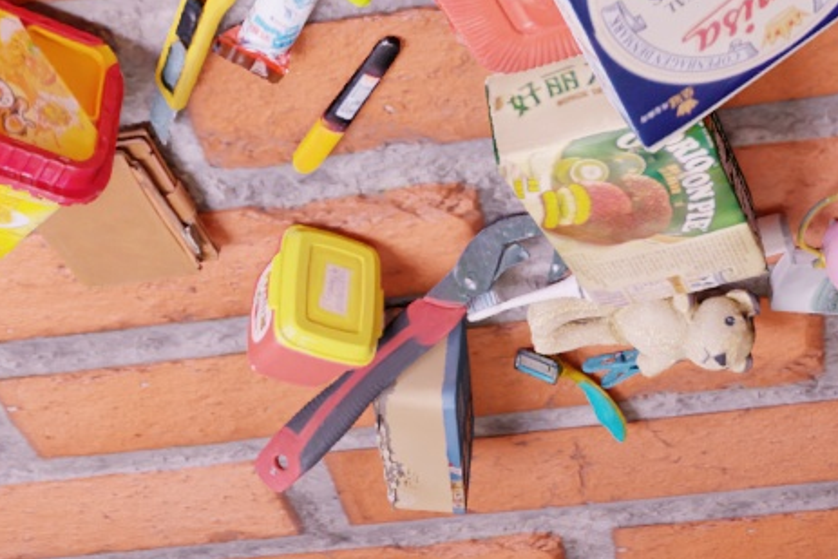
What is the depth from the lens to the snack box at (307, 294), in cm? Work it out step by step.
Opposite edges: (313, 226), (313, 385)
Actual size across the line of sight ≈ 10.7 cm
Size in the image = 385 − 226 = 159 px
Focal length ≈ 1660 px
Depth = focal length × actual size ÷ size in the image = 1660 × 10.7 ÷ 159 = 111.7 cm
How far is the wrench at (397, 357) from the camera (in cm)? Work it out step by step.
Opposite edges: (257, 472), (538, 225)
Actual size across the line of sight ≈ 25.0 cm
Size in the image = √((538 − 257)² + (472 − 225)²) = 374 px
Depth = focal length × actual size ÷ size in the image = 1660 × 25.0 ÷ 374 = 111.0 cm
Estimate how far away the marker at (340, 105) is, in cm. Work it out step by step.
Opposite edges: (398, 37), (297, 171)
Actual size across the line of sight ≈ 10.2 cm
Size in the image = √((398 − 297)² + (171 − 37)²) = 168 px
Depth = focal length × actual size ÷ size in the image = 1660 × 10.2 ÷ 168 = 100.8 cm
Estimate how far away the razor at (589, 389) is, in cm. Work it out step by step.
Opposite edges: (517, 350), (626, 428)
Actual size across the line of sight ≈ 10.0 cm
Size in the image = √((626 − 517)² + (428 − 350)²) = 134 px
Depth = focal length × actual size ÷ size in the image = 1660 × 10.0 ÷ 134 = 123.9 cm
